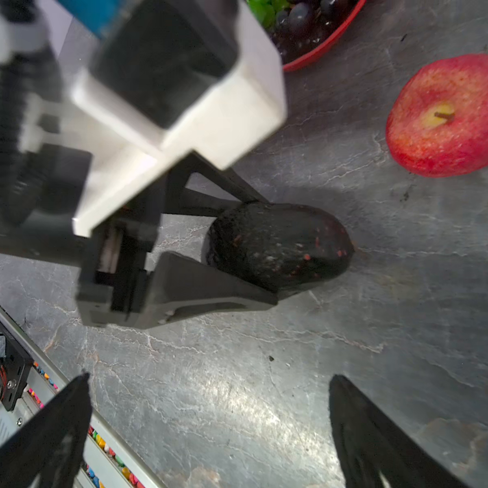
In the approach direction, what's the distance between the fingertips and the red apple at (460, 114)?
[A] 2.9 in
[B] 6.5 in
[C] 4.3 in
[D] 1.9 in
A
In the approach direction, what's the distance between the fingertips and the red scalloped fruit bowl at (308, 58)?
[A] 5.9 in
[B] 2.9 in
A
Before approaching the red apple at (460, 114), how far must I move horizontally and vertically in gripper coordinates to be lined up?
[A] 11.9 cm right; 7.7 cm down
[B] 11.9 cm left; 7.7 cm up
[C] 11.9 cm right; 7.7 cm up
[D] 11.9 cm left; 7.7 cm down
C
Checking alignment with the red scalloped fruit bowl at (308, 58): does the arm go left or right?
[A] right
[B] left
A
